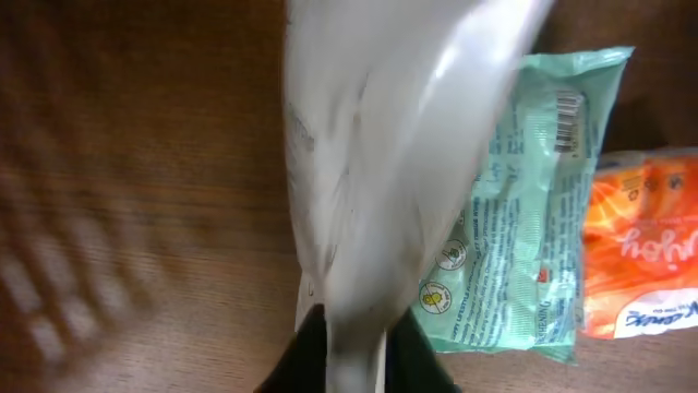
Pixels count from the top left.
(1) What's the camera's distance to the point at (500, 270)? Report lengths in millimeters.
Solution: 130 mm
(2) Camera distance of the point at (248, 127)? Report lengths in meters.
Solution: 0.17 m
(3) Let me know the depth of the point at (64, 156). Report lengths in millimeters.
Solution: 174 mm
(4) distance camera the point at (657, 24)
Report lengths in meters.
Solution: 0.15 m
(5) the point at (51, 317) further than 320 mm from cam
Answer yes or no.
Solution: no
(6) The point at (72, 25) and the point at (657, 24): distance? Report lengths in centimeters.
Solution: 26 cm
